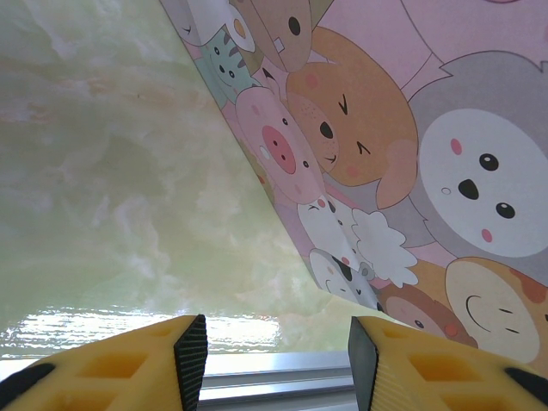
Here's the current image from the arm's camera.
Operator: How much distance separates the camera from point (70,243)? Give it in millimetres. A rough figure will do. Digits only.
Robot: 167
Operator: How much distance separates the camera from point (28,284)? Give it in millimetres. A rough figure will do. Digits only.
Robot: 159
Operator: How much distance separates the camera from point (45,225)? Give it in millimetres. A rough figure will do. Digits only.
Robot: 161
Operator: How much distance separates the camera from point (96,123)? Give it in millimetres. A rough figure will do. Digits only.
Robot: 170
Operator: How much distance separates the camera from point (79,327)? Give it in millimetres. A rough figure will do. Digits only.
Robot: 171
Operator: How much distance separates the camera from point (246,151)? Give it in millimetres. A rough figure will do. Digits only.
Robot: 208
